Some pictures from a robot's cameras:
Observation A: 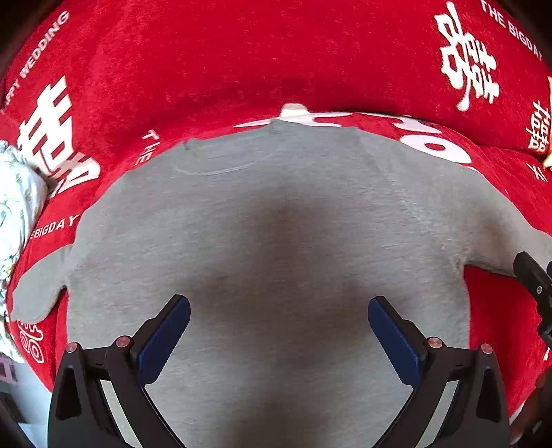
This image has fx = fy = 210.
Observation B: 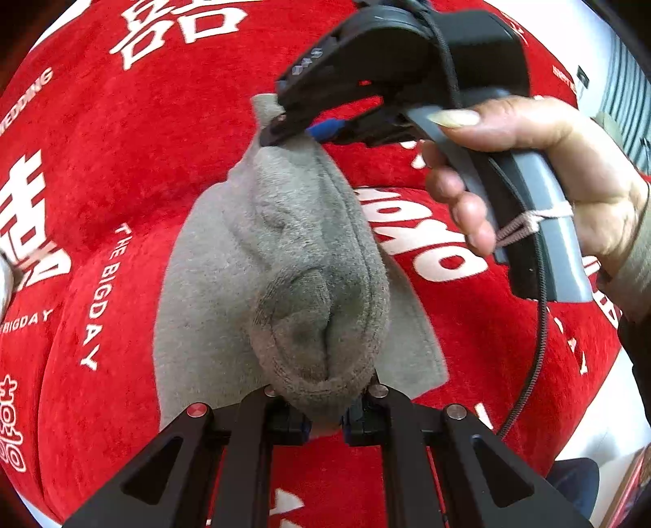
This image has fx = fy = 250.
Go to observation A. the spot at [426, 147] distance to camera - 22.6 centimetres
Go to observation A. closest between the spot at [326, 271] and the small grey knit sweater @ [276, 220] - the spot at [326, 271]
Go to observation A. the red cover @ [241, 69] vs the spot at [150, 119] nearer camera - the red cover @ [241, 69]
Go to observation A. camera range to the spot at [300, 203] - 18.3 centimetres
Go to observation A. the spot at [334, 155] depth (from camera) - 20.9 centimetres
